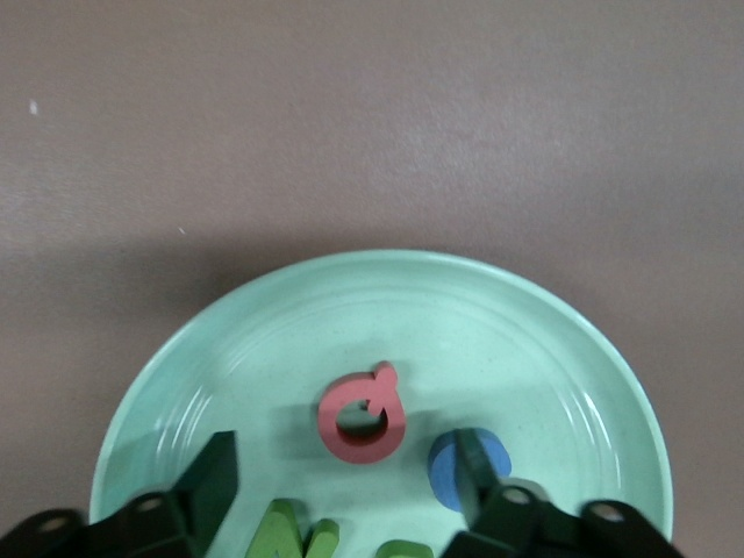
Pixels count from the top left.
The pale green plate at (510, 337) is located 3 in from the end effector's fingertips.
From the lens, the red letter at (363, 419) is about 7 in away.
